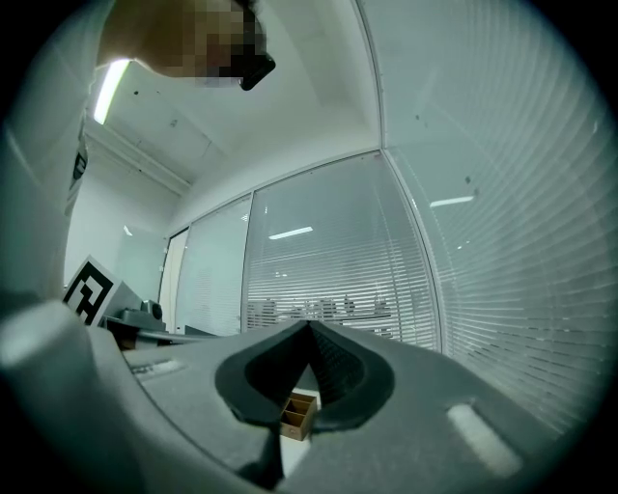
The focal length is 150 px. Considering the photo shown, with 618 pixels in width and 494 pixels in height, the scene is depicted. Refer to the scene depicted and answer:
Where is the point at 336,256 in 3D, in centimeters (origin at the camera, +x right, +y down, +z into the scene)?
(14.9, 6.9, 80.2)

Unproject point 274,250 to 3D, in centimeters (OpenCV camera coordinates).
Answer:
(-23.5, 4.4, 95.5)

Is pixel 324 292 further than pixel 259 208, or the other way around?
pixel 259 208

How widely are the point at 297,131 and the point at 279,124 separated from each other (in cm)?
48.1

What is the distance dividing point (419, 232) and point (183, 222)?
2.55 m

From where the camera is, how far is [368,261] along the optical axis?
0.73 m

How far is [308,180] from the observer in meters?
1.06

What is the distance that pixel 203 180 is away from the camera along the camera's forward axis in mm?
1852

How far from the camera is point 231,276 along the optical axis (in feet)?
3.32

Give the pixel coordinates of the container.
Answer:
(296,413)

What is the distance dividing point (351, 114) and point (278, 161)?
3.060 ft

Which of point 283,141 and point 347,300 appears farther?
point 283,141

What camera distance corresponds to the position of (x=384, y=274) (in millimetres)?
684

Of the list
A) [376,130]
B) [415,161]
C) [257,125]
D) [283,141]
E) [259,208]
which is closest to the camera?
[415,161]

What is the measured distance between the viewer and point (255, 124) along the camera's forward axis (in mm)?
1543

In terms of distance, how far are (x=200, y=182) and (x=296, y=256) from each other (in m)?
2.19

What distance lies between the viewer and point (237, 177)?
145.9 centimetres

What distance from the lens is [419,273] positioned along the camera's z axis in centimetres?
62.0
